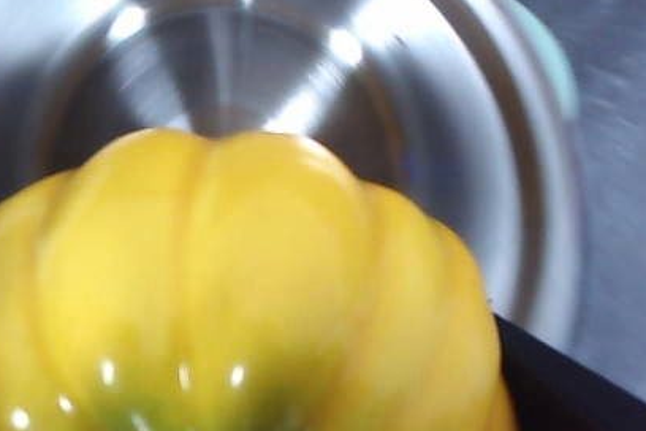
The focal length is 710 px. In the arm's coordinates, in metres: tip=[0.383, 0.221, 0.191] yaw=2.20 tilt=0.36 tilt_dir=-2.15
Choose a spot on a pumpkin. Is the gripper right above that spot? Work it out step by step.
Pumpkin: pixel (222, 339)
Where the gripper would land: (225, 334)
Offset right in the image ≈ 0.005 m
Offset up in the image ≈ 0.012 m
Image right, in the arm's axes = (cos(yaw), sin(yaw)) = (cos(2.20), sin(2.20)) = (-0.589, 0.808)
Image up, in the arm's axes = (-sin(yaw), cos(yaw)) = (-0.808, -0.589)
Move = offset right × image right + offset up × image up = 0.005 × (-0.589, 0.808) + 0.012 × (-0.808, -0.589) = (-0.013, -0.003) m
Target = tip + move = (0.383, 0.221) + (-0.013, -0.003) = (0.370, 0.218) m
Distance to move = √((-0.013)² + (-0.003)²) = 0.013 m
Lined up (within 0.02 m)? 0.013 < 0.02, so yes
